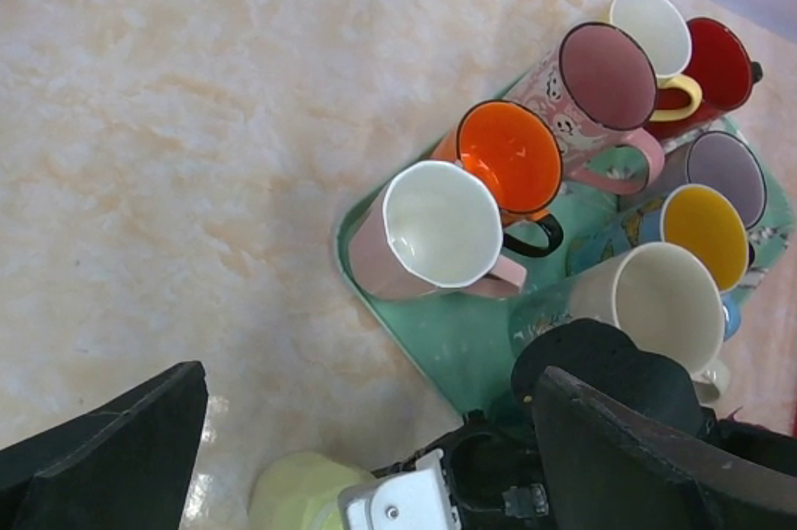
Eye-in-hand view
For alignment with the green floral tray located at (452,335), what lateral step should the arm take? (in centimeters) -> Estimate: 7.2 cm right.
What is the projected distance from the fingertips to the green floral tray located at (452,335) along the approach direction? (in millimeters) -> Something like 214 mm.
